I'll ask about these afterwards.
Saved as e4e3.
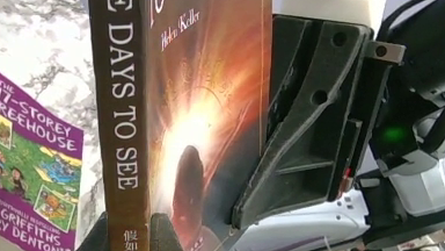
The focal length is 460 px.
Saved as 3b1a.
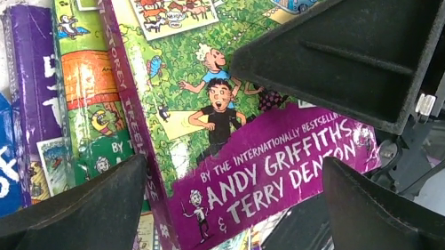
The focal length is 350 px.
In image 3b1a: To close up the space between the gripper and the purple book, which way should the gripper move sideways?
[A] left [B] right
[A] left
